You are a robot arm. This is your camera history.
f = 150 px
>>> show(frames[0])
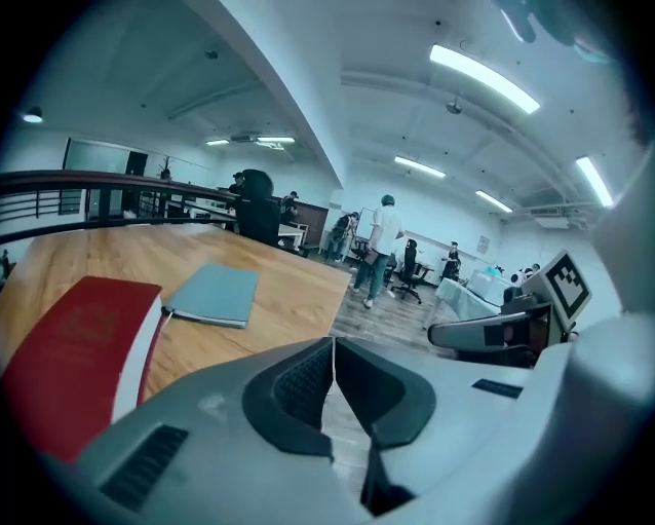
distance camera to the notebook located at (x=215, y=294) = 0.27 m
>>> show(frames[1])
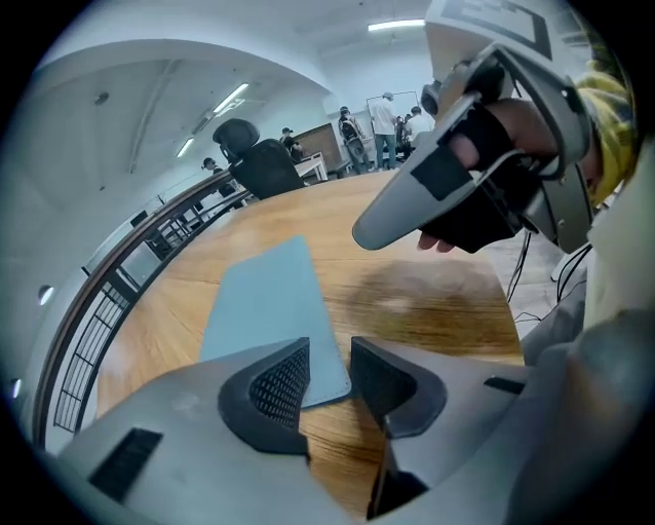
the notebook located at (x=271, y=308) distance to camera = 0.16 m
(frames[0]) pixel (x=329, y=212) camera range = 4.65 m
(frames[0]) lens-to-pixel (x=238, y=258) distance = 0.52 m
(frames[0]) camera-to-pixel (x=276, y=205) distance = 0.91 m
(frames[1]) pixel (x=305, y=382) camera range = 0.10 m
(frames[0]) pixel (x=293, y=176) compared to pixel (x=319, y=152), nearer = pixel (x=319, y=152)
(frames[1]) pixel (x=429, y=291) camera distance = 0.13 m
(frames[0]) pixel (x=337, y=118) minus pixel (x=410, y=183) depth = -1.68 m
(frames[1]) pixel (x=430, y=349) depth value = 0.09 m
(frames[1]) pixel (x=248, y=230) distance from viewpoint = 0.40 m
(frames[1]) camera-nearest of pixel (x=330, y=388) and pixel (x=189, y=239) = pixel (x=330, y=388)
